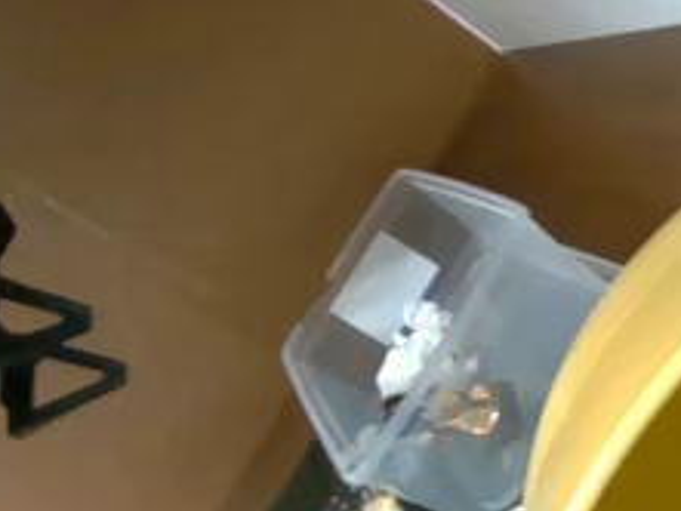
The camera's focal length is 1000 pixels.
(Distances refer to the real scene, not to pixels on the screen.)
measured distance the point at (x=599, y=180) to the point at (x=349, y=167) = 17.8 inches
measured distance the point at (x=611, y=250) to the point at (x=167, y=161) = 23.3 inches
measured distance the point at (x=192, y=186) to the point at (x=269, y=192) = 3.3 inches
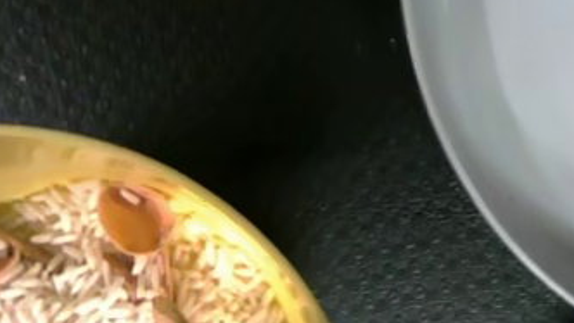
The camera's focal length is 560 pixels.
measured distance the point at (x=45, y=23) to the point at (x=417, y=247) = 4.2 inches
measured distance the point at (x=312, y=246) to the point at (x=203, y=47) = 2.2 inches
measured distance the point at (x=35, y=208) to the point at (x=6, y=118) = 1.2 inches
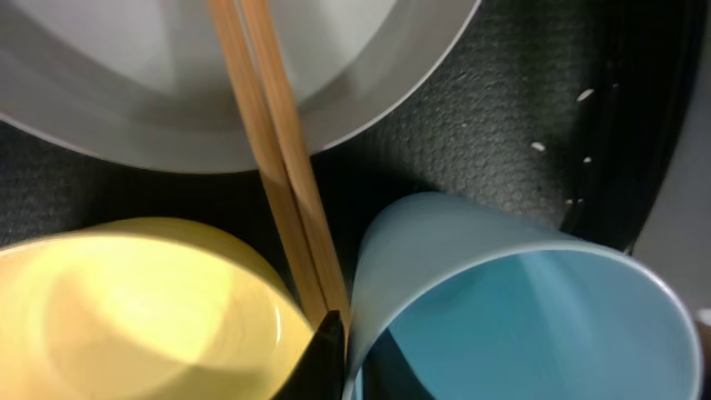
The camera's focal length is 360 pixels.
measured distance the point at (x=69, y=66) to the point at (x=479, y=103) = 5.7 inches
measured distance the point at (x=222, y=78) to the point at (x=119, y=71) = 1.3 inches
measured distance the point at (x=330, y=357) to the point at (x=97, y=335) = 4.5 inches
